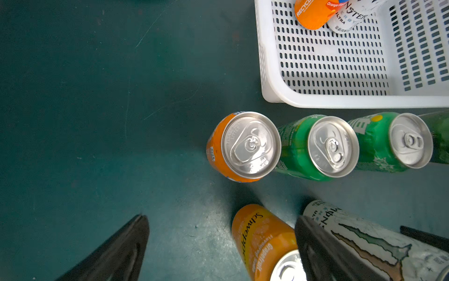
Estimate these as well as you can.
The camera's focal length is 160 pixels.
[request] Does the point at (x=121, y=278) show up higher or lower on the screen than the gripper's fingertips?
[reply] lower
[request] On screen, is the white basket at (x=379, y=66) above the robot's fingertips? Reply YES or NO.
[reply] YES
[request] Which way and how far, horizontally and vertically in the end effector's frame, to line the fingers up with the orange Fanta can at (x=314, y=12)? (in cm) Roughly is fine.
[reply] right 15 centimeters and up 14 centimeters
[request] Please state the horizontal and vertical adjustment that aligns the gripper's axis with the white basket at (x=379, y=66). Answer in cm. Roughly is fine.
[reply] right 31 centimeters and up 6 centimeters
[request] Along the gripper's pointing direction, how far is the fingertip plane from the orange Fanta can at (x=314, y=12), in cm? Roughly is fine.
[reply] 25 centimeters
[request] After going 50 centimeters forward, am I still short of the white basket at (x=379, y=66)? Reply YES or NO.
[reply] NO
